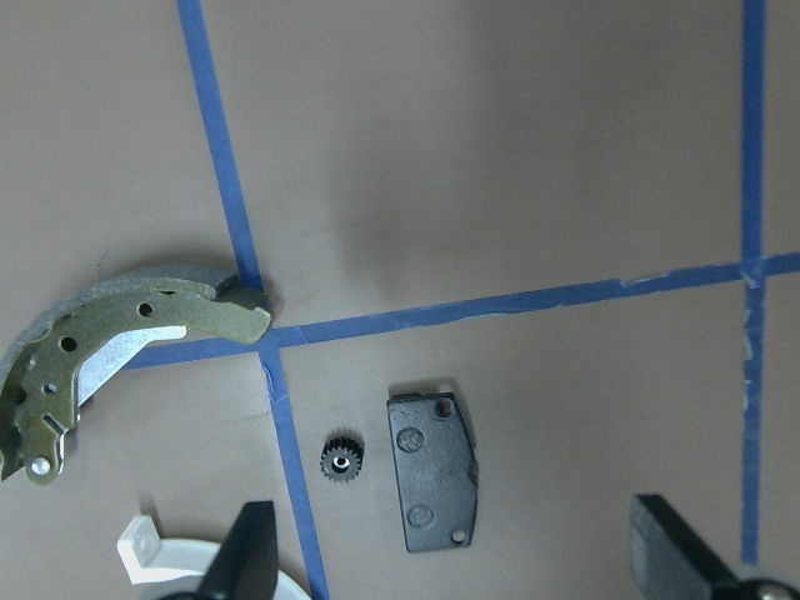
Am I right that the small black toothed bearing gear is wider than 4 centimeters? (Y/N)
N
Give the depth of the small black toothed bearing gear relative to the camera. A rough figure will do.
29 centimeters
